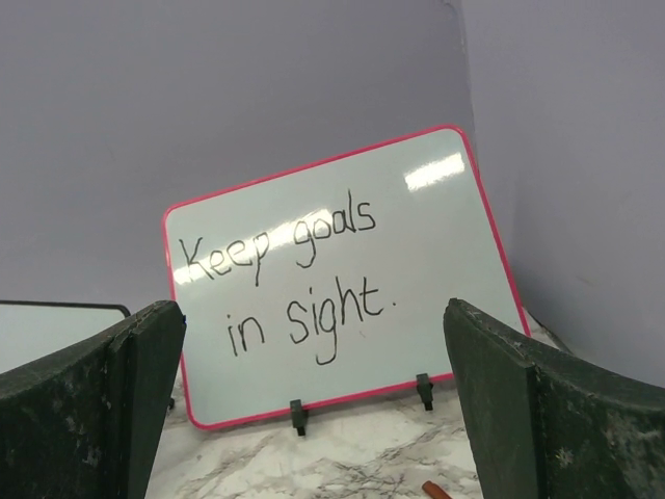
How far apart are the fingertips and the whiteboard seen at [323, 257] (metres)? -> around 0.415 metres
